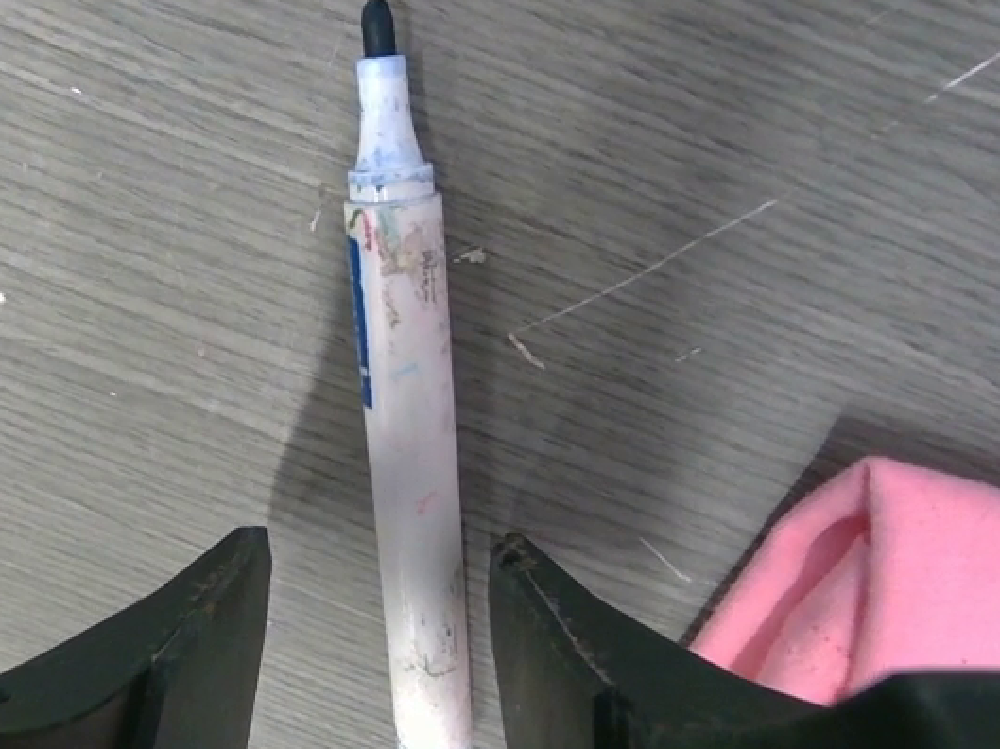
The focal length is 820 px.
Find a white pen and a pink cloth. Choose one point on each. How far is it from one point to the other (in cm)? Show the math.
White pen: pixel (396, 205), depth ≈ 11.6 cm
Pink cloth: pixel (925, 570), depth ≈ 12.5 cm
Gap in the image plane ≈ 9.7 cm
Depth gap = 12.5 - 11.6 = 0.9 cm
Straight-line distance = √(gap in the image plane² + depth gap²) = √(9.7² + 0.9²) = 9.7 cm
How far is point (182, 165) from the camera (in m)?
0.133
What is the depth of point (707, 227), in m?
0.123
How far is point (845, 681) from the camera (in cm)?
13.6
